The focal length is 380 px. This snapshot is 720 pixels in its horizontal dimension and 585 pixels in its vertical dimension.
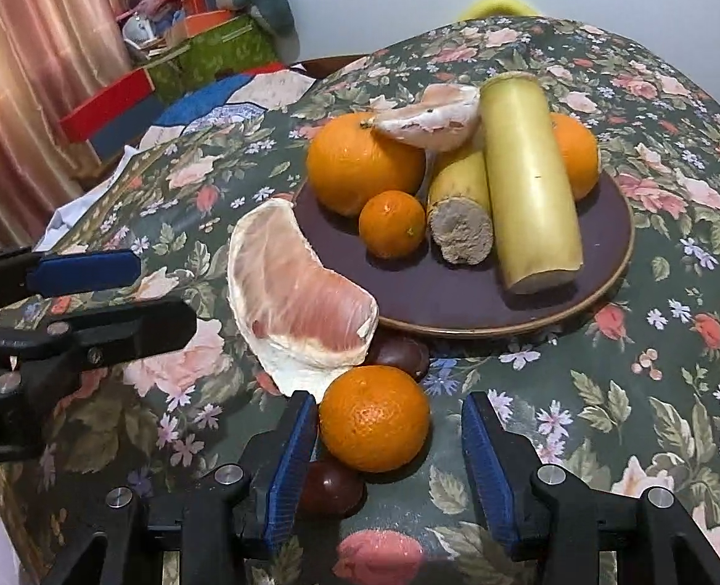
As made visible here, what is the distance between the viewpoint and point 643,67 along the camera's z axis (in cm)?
35.2

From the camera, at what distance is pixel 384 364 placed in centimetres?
14.4

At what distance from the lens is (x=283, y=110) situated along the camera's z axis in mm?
326

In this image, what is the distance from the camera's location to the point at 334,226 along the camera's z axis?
0.22 metres

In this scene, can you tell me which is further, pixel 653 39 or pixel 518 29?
pixel 653 39

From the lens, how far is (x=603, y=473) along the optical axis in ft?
0.34

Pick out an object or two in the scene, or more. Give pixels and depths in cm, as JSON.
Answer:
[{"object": "large peeled pomelo segment", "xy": [299, 296], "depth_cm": 15.4}, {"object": "dark round plate", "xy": [614, 229], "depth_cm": 16.5}, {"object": "small tangerine", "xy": [393, 224], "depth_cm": 17.5}]

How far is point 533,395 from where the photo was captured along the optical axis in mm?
130

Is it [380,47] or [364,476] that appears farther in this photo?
[380,47]

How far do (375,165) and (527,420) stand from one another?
0.14 meters

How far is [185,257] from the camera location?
22.5cm

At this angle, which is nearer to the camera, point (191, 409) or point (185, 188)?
point (191, 409)

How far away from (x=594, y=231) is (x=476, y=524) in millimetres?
157

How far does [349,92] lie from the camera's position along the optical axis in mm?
352

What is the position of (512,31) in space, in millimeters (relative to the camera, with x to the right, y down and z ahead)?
(210, -382, 423)

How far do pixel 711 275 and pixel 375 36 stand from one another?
155.5 centimetres

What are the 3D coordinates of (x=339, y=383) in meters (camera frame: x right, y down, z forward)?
(-0.007, 0.029, 0.120)

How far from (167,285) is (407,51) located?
51.9cm
